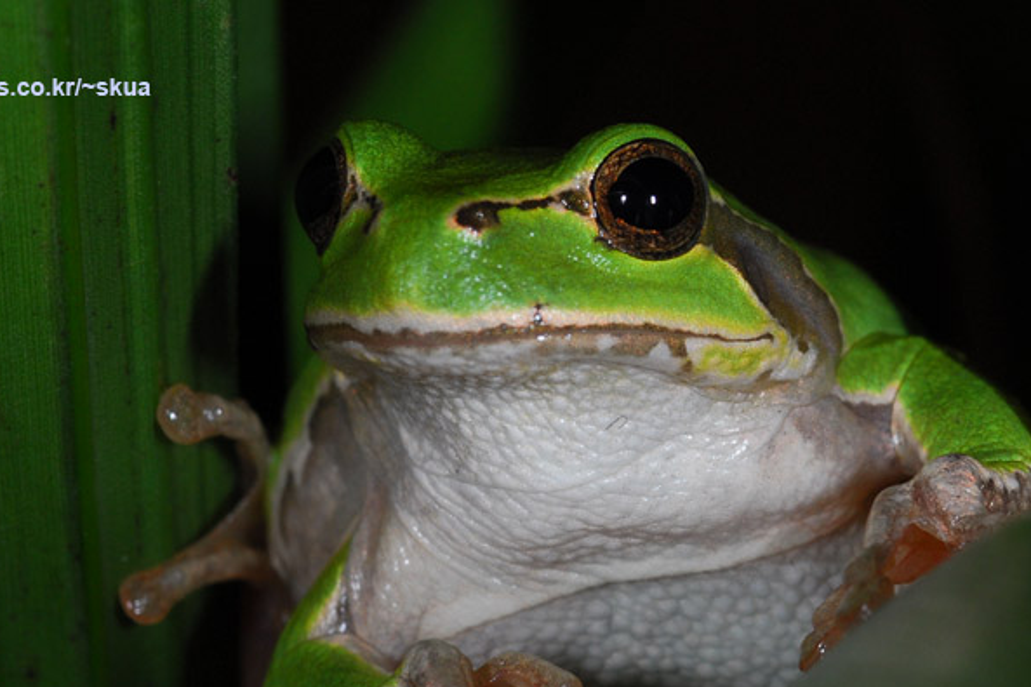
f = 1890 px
| the frog @ (x=572, y=463) distance from viewpoint | 4.6 cm |
